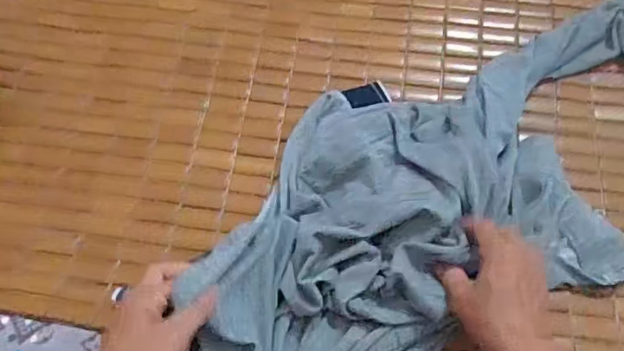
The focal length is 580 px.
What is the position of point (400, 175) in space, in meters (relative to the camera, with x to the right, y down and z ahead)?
(0.082, 0.000, 0.522)

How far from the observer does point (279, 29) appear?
0.658 meters

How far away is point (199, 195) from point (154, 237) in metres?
0.060

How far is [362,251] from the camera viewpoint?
0.483m

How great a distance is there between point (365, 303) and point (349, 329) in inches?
1.00

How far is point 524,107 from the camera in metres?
0.581

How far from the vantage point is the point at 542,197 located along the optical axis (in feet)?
1.736

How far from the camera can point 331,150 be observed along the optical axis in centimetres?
54.2

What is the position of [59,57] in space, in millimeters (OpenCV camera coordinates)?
(-275, -129, 653)

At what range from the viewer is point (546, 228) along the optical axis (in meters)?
0.520

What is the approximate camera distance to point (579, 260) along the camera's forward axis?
0.509 meters

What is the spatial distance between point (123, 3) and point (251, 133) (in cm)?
23.1

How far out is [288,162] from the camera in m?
0.548

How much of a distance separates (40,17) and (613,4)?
641mm

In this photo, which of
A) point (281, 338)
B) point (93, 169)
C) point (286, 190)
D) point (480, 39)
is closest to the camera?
point (281, 338)

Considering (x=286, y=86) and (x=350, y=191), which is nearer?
(x=350, y=191)

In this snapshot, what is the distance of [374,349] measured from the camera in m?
0.465

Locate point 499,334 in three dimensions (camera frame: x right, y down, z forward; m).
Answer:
(0.133, 0.112, 0.398)

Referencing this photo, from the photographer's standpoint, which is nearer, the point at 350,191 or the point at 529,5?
the point at 350,191

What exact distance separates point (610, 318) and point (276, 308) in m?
0.292

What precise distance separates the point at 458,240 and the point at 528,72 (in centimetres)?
22.1

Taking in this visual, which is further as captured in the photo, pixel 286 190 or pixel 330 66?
pixel 330 66

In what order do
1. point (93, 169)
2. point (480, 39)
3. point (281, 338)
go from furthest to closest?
point (480, 39) → point (93, 169) → point (281, 338)
